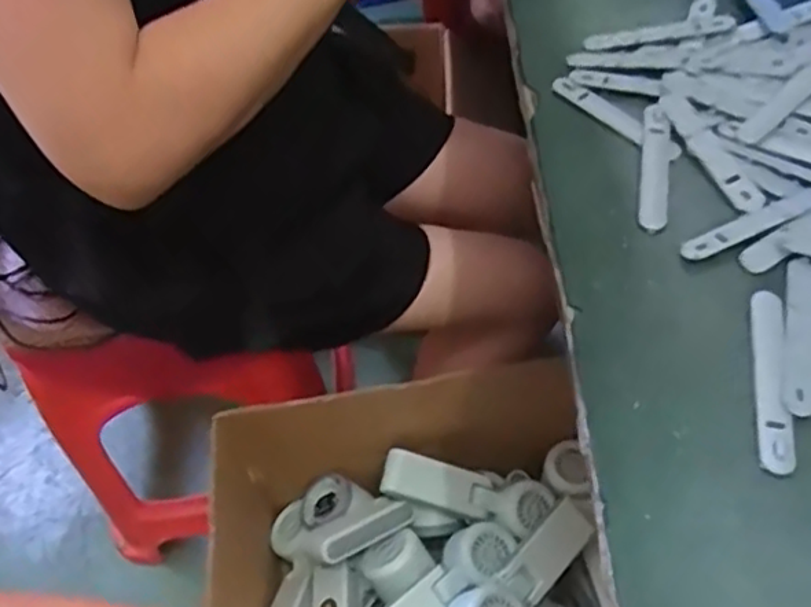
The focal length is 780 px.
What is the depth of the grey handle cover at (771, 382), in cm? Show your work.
Endpoints: (763, 290), (779, 476)
Real size ≈ 8.9 cm
Apparent size = √((779 - 763)² + (476 - 290)²) = 187 px
Distance = focal length · real size / apparent size = 780 · 8.9 / 187 = 37.1 cm
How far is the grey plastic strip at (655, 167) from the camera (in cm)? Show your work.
Endpoints: (658, 103), (651, 232)
Real size ≈ 7.6 cm
Apparent size = √((658 - 651)² + (232 - 103)²) = 129 px
Distance = focal length · real size / apparent size = 780 · 7.6 / 129 = 46.0 cm
